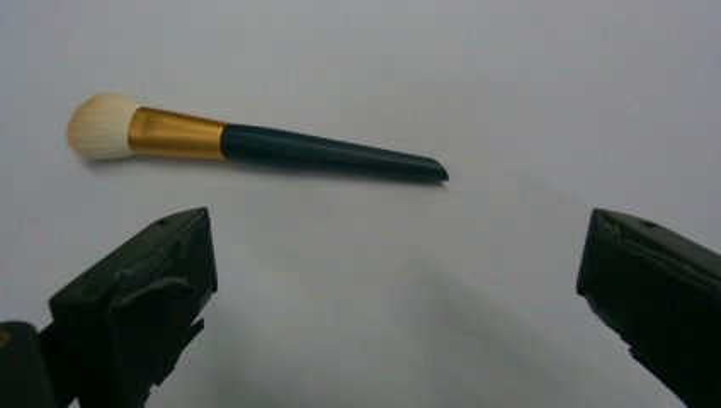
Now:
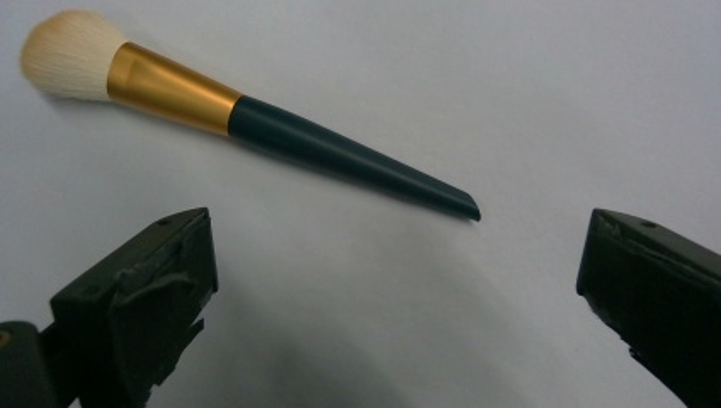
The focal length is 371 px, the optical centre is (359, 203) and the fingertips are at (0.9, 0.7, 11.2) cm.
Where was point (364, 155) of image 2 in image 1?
[336, 145]
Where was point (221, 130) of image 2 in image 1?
[216, 153]
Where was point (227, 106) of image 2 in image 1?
[217, 132]
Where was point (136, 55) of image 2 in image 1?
[148, 112]
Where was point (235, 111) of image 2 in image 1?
[224, 134]
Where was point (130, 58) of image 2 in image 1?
[143, 115]
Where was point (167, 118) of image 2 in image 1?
[174, 155]
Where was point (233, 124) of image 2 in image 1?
[224, 144]
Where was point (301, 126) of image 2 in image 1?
[279, 134]
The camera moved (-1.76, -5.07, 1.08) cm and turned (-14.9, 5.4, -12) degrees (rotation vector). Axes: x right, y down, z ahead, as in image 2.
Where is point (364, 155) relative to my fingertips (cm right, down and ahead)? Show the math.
In image 1: (336, 145)
Lens distortion: small
Corrected for the turn = (336, 145) rotated by (14.9, -5.4, 12) degrees = (322, 31)
Parallax in y = 31 − 155 = -124 px
Pixels from centre = 31 − 203 = -172 px
Depth = (focal length × move down − pixels from centre × move ahead) ÷ parallax = (371 × (-5.07) − (-172) × 1.08) ÷ (-124) = (-1880.97 − (-185.76)) ÷ (-124) = -1695.21 ÷ (-124) = 13.7 cm
Right of the camera = (x − centre x) × depth ÷ focal length = (364 − 359) × 13.7 ÷ 371 = 0.2 cm
Down from the camera = (y − centre y) × depth ÷ focal length = (155 − 203) × 13.7 ÷ 371 = -1.8 cm
From the fingertips = (right, down, depth) − fingertips = (0.2, -1.8, 13.7) − (0.9, 0.7, 11.2) = (-0.7, -2.5, 2.5) cm
If I closed now, would that point be between the fingertips? no
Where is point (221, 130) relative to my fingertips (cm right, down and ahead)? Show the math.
In image 1: (216, 153)
Lens distortion: small
Corrected for the turn = (216, 153) rotated by (14.9, -5.4, 12) degrees = (186, 7)
Parallax in y = 7 − 130 = -123 px
Pixels from centre = 7 − 203 = -196 px
Depth = (focal length × move down − pixels from centre × move ahead) ÷ parallax = (371 × (-5.07) − (-196) × 1.08) ÷ (-123) = (-1880.97 − (-211.68)) ÷ (-123) = -1669.29 ÷ (-123) = 13.6 cm
Right of the camera = (x − centre x) × depth ÷ focal length = (221 − 359) × 13.6 ÷ 371 = -5.1 cm
Down from the camera = (y − centre y) × depth ÷ focal length = (130 − 203) × 13.6 ÷ 371 = -2.7 cm
From the fingertips = (right, down, depth) − fingertips = (-5.1, -2.7, 13.6) − (0.9, 0.7, 11.2) = (-6.0, -3.4, 2.4) cm
If I closed now, would that point be between the fingertips? no
